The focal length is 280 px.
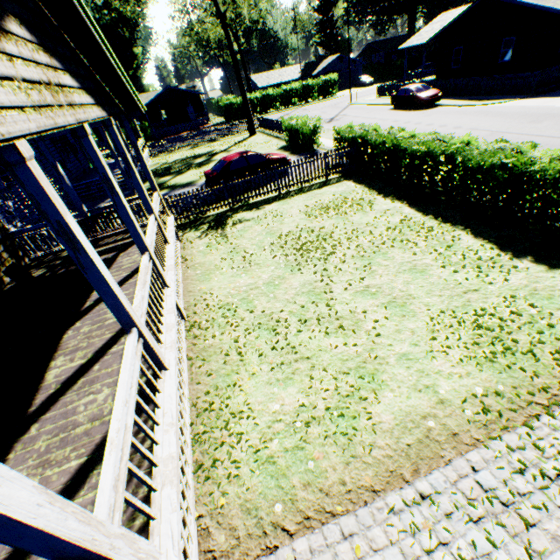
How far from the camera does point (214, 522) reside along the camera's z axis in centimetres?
371

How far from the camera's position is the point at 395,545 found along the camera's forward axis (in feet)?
10.6

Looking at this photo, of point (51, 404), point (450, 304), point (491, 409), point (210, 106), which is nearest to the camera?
point (491, 409)

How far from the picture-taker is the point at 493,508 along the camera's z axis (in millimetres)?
3230

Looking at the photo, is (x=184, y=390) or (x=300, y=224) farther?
(x=300, y=224)

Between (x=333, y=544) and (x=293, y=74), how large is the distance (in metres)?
71.7

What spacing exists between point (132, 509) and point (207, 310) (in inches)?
181

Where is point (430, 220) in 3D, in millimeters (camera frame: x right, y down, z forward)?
(4801, -1906, 8906)

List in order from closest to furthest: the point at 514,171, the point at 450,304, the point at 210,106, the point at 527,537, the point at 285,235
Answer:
the point at 527,537, the point at 450,304, the point at 514,171, the point at 285,235, the point at 210,106

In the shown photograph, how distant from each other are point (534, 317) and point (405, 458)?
3.83 meters

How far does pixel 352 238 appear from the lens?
8.91 meters

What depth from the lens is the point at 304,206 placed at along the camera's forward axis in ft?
38.4

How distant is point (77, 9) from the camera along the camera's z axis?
4754 millimetres

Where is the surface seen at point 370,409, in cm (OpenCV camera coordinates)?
(146, 208, 451)

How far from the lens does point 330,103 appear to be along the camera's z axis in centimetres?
4044

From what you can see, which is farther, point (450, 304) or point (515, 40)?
point (515, 40)

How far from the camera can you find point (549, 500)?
10.7 ft

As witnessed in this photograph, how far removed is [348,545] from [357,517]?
0.30 metres

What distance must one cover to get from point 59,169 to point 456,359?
11817 millimetres

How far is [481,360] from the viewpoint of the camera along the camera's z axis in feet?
15.8

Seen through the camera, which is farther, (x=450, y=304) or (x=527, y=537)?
(x=450, y=304)

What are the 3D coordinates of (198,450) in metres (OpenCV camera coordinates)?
(-1.32, 2.74, 4.50)

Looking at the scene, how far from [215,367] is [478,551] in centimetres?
457
